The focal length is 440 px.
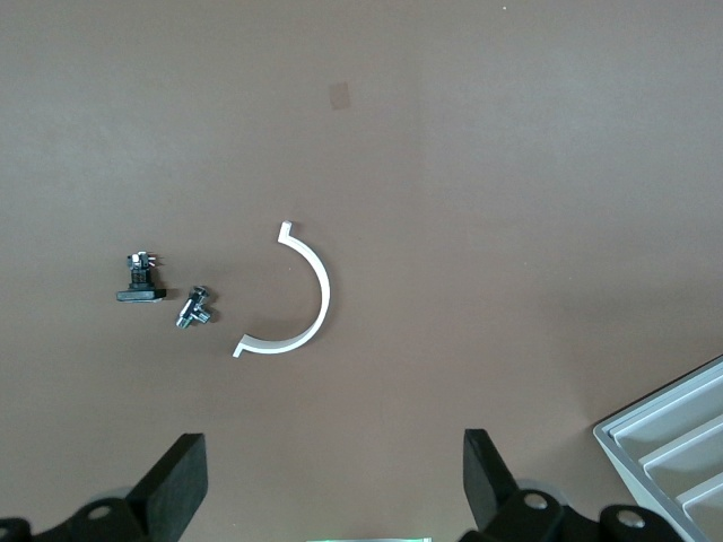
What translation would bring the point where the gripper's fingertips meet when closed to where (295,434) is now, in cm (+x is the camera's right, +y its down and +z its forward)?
(-8.9, 16.5, 46.2)

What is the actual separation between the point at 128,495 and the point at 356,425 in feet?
1.742

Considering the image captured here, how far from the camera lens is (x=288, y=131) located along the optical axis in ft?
1.759

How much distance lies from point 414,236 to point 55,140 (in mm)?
466

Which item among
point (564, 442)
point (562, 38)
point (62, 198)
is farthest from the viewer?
point (564, 442)

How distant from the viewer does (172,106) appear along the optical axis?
1.746ft

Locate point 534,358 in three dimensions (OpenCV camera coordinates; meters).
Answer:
(0.232, 0.113, 0.595)

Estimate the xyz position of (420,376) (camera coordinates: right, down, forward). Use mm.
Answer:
(77, 139, 604)

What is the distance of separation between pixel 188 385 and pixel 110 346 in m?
0.119

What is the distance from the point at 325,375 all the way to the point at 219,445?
0.193 metres

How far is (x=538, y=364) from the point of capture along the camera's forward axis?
597mm

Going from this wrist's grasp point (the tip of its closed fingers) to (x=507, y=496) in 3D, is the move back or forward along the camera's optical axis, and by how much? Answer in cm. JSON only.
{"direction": "back", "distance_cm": 5.3}

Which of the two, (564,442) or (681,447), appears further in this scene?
(564,442)

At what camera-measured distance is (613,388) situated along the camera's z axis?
23.73 inches

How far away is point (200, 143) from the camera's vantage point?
21.30 inches

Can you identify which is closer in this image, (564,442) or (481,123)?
(481,123)

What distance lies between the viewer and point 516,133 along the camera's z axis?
532mm

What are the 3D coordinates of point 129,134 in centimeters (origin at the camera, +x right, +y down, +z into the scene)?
(-29.3, -17.5, 54.0)

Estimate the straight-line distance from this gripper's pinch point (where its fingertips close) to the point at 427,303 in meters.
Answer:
0.428

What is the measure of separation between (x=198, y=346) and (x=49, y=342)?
0.688 ft

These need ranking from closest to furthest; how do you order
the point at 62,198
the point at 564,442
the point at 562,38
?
the point at 562,38, the point at 62,198, the point at 564,442

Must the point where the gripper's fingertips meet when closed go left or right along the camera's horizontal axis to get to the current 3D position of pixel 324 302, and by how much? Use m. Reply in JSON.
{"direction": "left", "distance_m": 0.042}

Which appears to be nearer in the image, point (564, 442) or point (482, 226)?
point (482, 226)

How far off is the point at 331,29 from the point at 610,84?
338mm

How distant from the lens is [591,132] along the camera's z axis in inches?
20.87

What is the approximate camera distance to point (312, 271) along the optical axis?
1.884ft

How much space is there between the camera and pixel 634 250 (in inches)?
22.08
